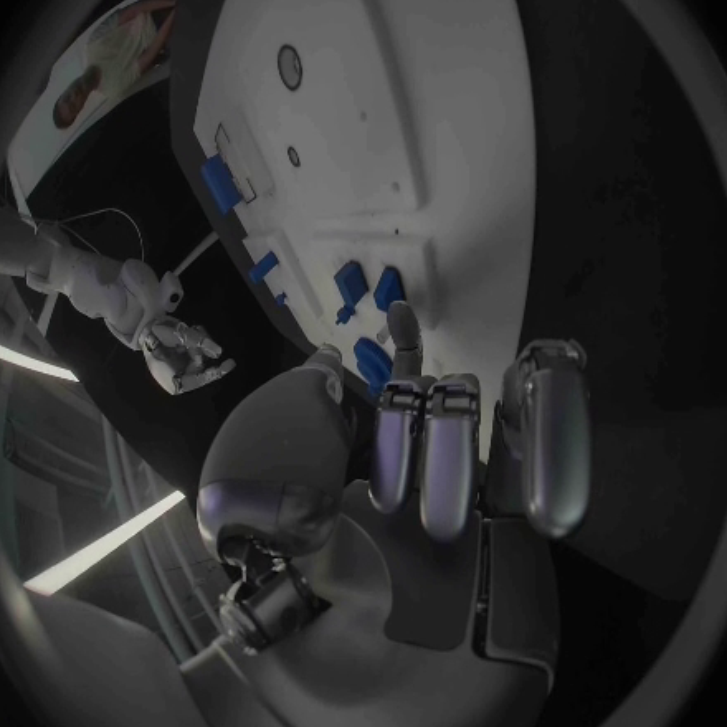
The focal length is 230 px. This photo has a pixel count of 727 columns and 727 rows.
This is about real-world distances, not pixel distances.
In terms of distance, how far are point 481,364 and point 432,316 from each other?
46 millimetres

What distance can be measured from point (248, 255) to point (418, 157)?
0.464 meters

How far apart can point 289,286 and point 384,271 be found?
19.3 cm

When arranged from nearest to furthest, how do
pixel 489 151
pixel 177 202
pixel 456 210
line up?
pixel 489 151, pixel 456 210, pixel 177 202

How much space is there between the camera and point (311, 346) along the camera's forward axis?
1.678 ft

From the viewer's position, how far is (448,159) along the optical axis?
0.075 metres

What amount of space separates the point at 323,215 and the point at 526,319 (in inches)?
5.67

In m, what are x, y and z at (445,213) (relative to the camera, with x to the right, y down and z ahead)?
(0.039, -0.057, 0.094)

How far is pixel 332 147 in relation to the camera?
9.9 centimetres

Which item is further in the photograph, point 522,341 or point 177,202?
point 177,202

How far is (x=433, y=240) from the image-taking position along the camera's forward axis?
109 mm

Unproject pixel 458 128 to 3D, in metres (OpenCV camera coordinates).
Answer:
(0.037, -0.073, 0.063)

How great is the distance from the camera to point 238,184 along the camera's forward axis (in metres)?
0.194

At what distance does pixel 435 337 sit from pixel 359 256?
73mm

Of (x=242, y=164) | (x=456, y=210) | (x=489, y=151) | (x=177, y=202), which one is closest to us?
(x=489, y=151)

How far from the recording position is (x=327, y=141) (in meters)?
0.098

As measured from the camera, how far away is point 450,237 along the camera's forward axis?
0.329 feet

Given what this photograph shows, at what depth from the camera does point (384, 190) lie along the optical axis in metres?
0.099

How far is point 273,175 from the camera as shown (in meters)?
0.168

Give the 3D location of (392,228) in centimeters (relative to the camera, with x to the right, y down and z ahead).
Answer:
(1.7, -6.4, 12.3)

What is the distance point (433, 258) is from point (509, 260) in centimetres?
4.3

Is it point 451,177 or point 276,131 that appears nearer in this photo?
point 451,177

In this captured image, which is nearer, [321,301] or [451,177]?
[451,177]
